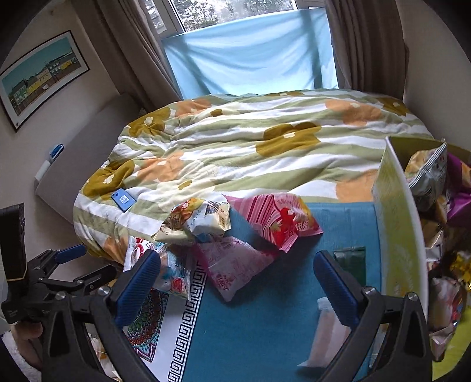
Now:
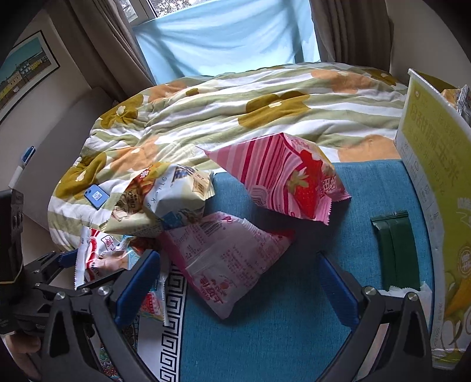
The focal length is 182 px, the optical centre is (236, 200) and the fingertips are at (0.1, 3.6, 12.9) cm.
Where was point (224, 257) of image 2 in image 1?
[232, 263]
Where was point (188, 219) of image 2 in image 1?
[213, 238]
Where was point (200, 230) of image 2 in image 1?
[220, 246]
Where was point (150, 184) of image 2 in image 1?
[189, 213]
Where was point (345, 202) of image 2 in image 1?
[317, 236]
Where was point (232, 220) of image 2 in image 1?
[239, 243]
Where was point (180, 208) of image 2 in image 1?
[209, 232]
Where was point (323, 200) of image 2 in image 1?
[291, 237]
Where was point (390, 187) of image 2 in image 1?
[356, 227]
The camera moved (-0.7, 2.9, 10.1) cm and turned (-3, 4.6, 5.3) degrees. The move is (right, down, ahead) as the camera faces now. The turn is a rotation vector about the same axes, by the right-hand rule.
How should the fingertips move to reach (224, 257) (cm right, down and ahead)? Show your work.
In image 1: (232, 263)
Lens distortion: small
Without the rotation = (232, 263) rotated by (3, -4.6, -5.3) degrees = (223, 253)
Disparity in y = 253 − 257 = -4 px, too small to triangulate
Depth by eye ≈ 13.3 cm
Right of the camera = (x − centre x) × depth / focal length = (224 − 236) × 13.3 / 182 = -0.9 cm
Down from the camera = (y − centre y) × depth / focal length = (257 − 200) × 13.3 / 182 = 4.2 cm
Offset = (right, down, depth) − fingertips = (-0.9, 4.2, 13.3) − (0.1, 3.6, 12.9) = (-1.0, 0.6, 0.4) cm
Is that point where the fingertips would close? yes
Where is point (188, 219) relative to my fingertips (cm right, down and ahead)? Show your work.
In image 1: (213, 238)
Lens distortion: too large to triangulate
Depth by eye ≈ 14.4 cm
Right of the camera ≈ -4.0 cm
Down from the camera ≈ 1.5 cm
Offset = (right, down, depth) − fingertips = (-4.0, 1.5, 14.4) − (0.1, 3.6, 12.9) = (-4.1, -2.1, 1.5) cm
Is that point where the fingertips would close? no
